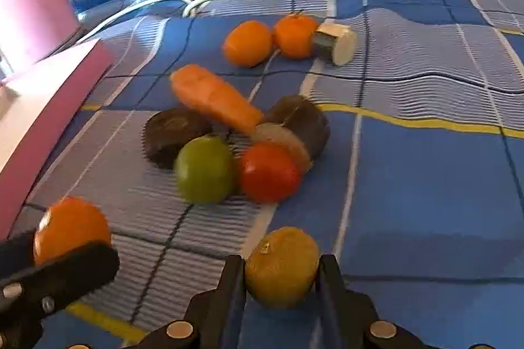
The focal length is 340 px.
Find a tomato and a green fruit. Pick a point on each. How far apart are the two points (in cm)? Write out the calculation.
Tomato: pixel (270, 173), depth ≈ 15.4 cm
Green fruit: pixel (205, 170), depth ≈ 15.6 cm
Gap across the image ≈ 3.0 cm
Depth gap = 15.6 - 15.4 = 0.2 cm
Distance = √(gap across the image² + depth gap²) = √(3.0² + 0.2²) = 3.0 cm
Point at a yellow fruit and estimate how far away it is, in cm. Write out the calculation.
Location: (282, 265)
Edge pixels: (259, 301), (305, 233)
Span in the image = √((305 - 259)² + (301 - 233)²) = 82 px
Real span ≈ 2.7 cm
Depth = focal length × real span / span in the image = 340 × 2.7 / 82 = 11.2 cm
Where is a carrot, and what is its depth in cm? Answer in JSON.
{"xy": [205, 93], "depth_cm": 20.5}
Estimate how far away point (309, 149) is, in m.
0.161
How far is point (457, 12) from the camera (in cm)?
28.7
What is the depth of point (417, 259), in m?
0.130
